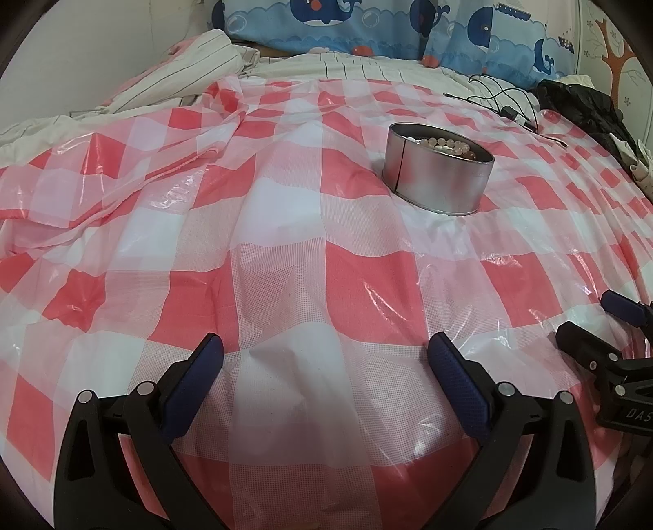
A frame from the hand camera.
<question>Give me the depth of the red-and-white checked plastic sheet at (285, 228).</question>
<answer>13.7 centimeters.</answer>
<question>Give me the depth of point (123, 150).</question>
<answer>21.5 centimeters.</answer>
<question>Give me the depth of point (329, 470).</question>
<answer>6.6 centimeters.</answer>
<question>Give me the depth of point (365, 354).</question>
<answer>9.4 centimeters.</answer>
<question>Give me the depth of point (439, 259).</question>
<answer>14.4 centimeters.</answer>
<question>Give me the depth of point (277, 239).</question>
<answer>13.0 centimeters.</answer>
